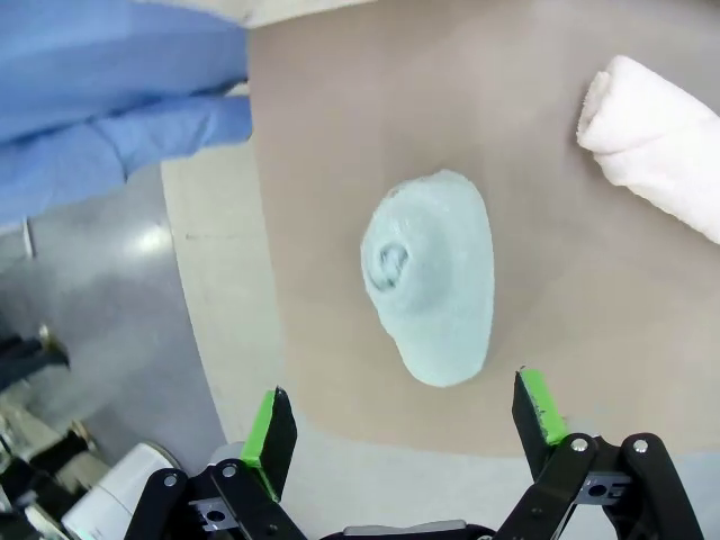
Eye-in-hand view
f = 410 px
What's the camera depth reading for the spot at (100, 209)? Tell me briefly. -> The spot at (100, 209) is at a depth of 175.0 cm.
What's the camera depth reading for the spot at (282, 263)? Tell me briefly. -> The spot at (282, 263) is at a depth of 39.9 cm.
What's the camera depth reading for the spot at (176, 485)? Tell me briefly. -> The spot at (176, 485) is at a depth of 8.8 cm.
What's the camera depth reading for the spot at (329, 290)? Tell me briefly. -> The spot at (329, 290) is at a depth of 39.1 cm.
